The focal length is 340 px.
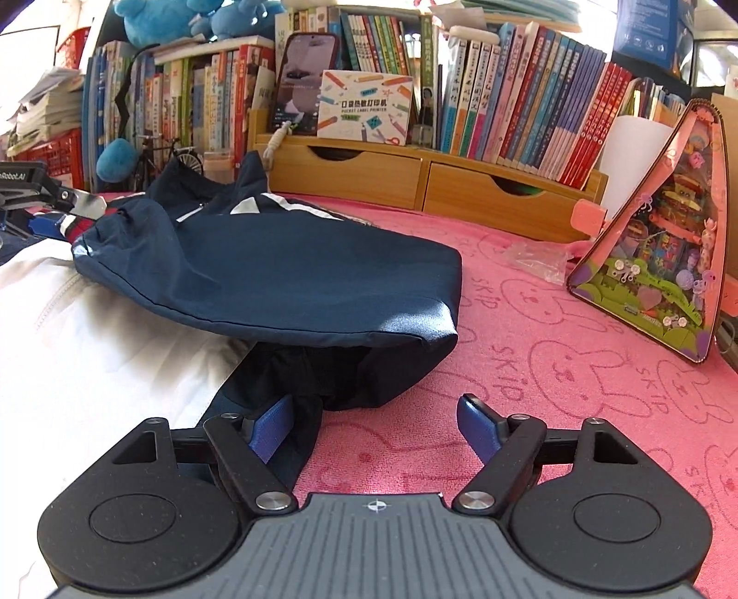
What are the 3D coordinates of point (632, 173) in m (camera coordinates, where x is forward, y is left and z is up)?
(0.310, -0.312, 0.177)

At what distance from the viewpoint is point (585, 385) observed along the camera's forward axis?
205 mm

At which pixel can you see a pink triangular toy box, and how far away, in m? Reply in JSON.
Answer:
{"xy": [659, 258], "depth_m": 0.247}

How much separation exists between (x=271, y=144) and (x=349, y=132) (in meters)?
0.103

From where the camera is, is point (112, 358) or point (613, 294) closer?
point (112, 358)

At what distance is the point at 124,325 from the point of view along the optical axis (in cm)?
16.6

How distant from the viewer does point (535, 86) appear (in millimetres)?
353

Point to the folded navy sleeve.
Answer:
[286, 276]

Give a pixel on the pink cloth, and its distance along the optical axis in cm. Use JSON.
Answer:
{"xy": [553, 391], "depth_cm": 19.7}

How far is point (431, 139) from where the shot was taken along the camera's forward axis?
426 mm

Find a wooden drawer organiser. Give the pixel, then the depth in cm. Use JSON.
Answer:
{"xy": [415, 179], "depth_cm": 41.5}

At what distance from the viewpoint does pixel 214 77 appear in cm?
39.0

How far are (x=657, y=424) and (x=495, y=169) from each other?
1.135ft

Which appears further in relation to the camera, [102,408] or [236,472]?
[102,408]

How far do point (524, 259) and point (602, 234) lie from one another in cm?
9.4

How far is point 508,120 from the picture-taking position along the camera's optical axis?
38.5 cm

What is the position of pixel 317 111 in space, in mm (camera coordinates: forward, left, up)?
(412, 82, 286)

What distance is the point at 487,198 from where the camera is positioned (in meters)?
0.409

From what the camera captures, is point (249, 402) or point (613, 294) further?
point (613, 294)

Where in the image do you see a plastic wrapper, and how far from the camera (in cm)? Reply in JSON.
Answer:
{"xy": [539, 260], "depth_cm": 34.4}

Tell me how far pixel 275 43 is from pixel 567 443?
58.5 cm

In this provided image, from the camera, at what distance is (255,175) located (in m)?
0.353

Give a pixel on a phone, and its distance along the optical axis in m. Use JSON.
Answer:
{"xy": [302, 78], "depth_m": 0.394}
